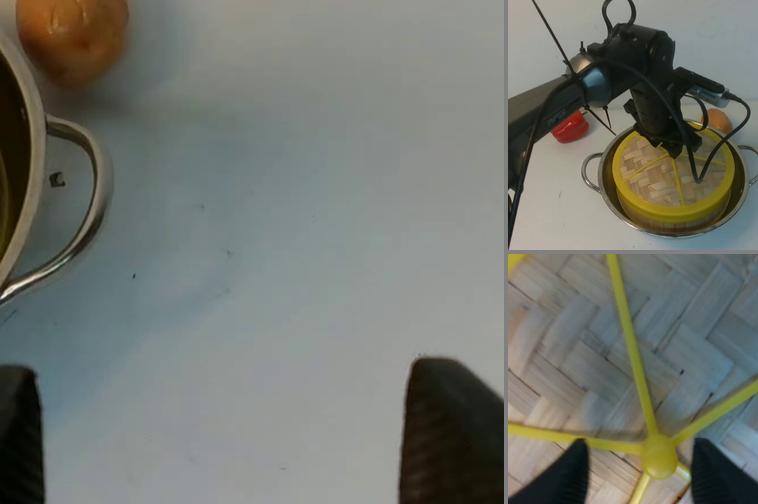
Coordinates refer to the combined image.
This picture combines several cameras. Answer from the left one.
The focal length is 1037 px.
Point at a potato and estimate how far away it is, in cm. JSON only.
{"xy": [71, 9], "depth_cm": 54.1}
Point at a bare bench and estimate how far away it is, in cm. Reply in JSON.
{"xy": [459, 171], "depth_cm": 54.6}
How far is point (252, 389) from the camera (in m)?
0.487
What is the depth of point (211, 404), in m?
0.484
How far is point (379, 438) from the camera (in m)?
0.473
